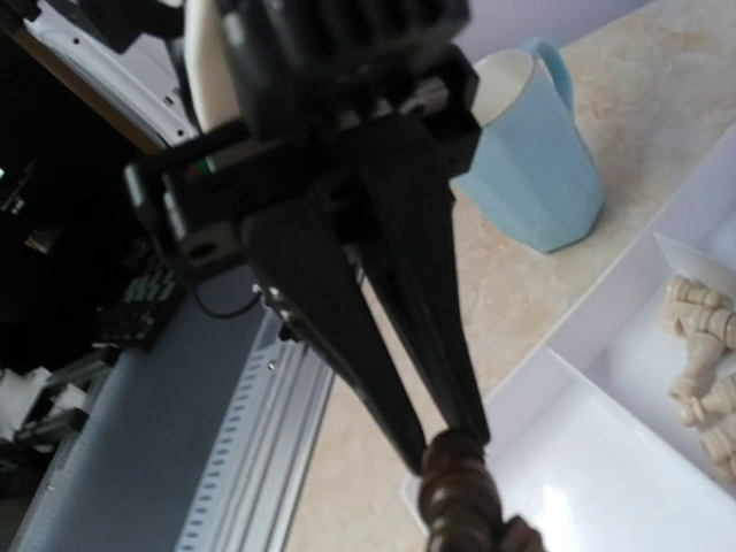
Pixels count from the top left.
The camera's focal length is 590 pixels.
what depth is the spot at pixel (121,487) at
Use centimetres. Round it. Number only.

58

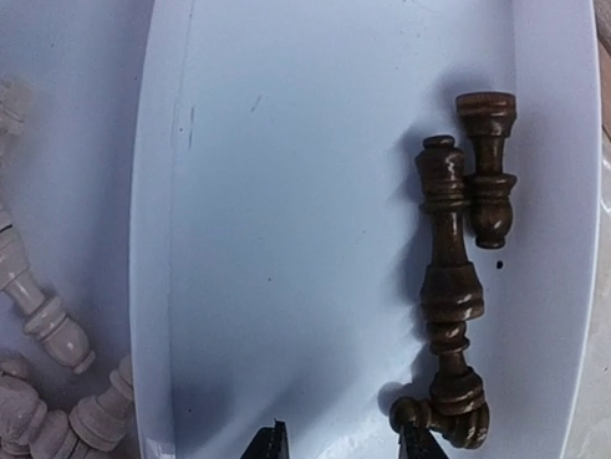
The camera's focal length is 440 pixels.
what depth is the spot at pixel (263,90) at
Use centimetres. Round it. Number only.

11

